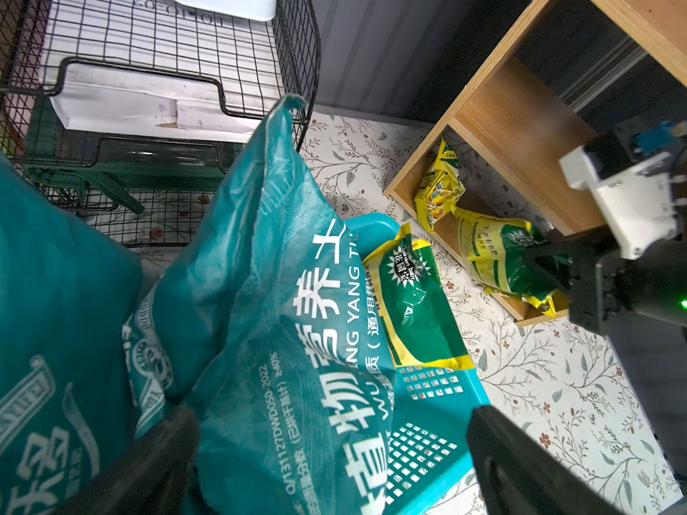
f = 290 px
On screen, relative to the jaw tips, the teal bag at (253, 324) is higher.
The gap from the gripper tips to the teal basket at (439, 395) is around 29 centimeters.
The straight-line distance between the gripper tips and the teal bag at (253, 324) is 7 centimeters.
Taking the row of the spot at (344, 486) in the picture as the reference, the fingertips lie above it.
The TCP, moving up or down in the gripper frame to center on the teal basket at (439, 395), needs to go 20 centimeters down.
